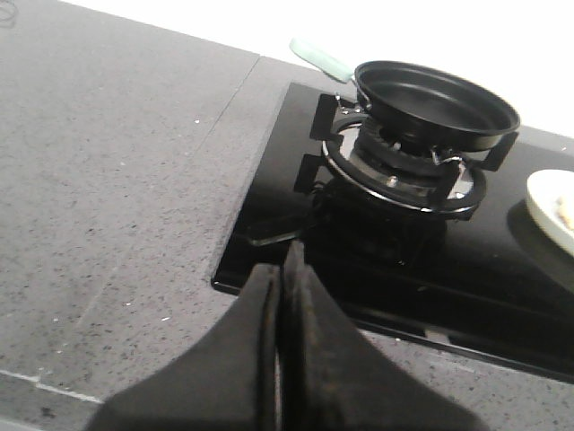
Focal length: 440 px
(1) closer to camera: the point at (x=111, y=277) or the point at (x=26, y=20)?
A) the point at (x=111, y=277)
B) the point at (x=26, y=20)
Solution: A
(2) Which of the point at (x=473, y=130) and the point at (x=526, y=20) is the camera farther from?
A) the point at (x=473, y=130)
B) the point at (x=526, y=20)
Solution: B
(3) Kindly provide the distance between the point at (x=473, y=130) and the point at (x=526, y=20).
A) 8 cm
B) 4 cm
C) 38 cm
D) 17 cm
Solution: C
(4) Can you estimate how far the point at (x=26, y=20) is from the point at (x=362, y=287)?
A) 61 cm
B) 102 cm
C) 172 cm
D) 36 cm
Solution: A
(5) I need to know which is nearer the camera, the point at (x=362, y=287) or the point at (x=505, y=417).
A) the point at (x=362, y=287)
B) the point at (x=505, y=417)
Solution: B
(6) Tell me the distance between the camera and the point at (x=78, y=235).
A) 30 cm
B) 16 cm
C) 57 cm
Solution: A
